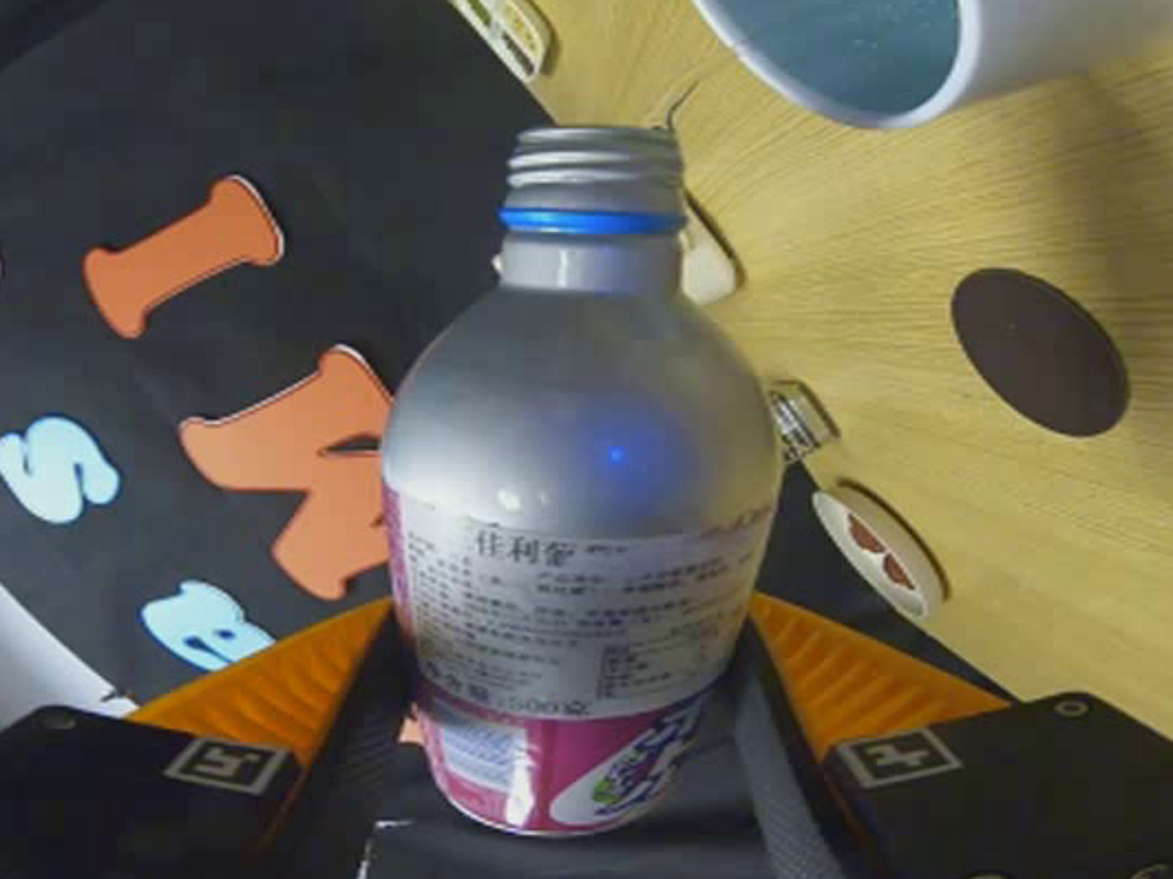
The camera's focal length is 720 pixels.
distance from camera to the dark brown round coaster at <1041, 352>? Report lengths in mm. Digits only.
282
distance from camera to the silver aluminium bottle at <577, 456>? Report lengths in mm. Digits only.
93
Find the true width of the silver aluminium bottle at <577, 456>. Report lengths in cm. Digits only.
6.0
